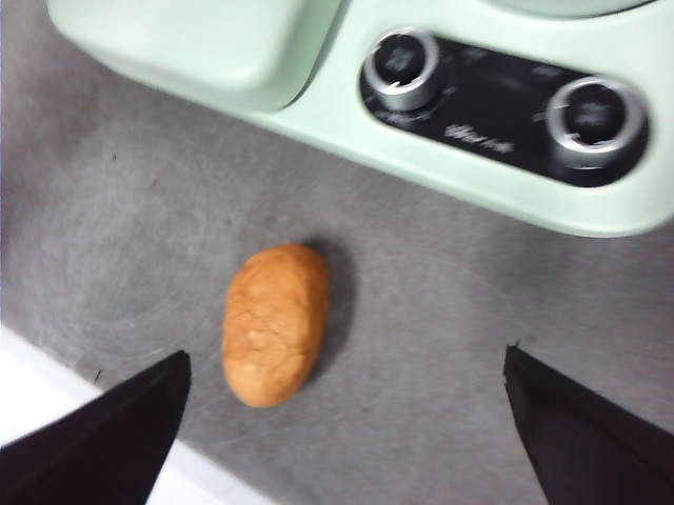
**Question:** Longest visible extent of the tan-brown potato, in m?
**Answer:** 0.087

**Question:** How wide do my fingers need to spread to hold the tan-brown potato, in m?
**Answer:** 0.055

